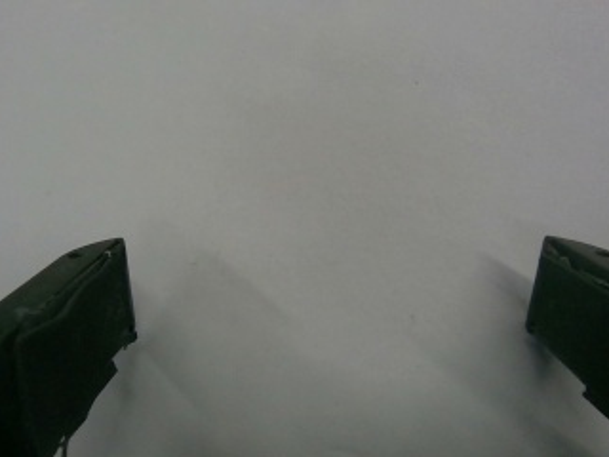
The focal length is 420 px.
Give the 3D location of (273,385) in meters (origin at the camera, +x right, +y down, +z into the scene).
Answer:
(-0.007, 0.037, 0.098)

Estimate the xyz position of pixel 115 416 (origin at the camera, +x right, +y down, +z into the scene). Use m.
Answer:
(-0.045, 0.045, 0.097)

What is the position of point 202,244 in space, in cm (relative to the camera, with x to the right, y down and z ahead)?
(-2.8, 0.4, 11.2)

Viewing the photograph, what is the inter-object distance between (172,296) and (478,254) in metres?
0.080

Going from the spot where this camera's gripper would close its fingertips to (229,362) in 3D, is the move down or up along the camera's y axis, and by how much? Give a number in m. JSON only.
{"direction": "down", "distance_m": 0.026}

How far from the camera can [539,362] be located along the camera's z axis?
0.097m

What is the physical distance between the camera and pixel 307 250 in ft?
0.361

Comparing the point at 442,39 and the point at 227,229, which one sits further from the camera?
the point at 442,39

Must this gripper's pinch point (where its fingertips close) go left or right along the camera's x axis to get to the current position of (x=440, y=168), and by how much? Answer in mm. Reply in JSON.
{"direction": "right", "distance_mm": 32}

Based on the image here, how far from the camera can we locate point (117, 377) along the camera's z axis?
100 millimetres

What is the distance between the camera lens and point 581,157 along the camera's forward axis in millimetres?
116

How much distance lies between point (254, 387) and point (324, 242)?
40 millimetres

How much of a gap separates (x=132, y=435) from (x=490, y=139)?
12.2 centimetres

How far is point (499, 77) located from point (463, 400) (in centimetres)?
9.6

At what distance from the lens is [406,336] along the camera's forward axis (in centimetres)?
10.1

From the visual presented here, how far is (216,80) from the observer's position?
0.134 m

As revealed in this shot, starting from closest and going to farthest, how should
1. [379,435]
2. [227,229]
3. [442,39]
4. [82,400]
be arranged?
[82,400] → [379,435] → [227,229] → [442,39]

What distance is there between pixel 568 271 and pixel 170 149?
0.348 feet

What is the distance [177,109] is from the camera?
13.1cm

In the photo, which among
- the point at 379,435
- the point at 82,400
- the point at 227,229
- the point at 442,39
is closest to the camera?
the point at 82,400

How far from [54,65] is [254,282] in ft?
0.352

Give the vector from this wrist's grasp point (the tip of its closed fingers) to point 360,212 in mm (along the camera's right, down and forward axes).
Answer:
(9, -11, 1)

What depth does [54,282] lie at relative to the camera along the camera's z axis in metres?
0.067

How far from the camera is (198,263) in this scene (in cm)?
11.0

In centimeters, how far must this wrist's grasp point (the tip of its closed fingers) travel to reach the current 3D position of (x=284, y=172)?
2.7

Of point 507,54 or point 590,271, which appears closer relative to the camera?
point 590,271

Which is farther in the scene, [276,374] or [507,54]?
[507,54]
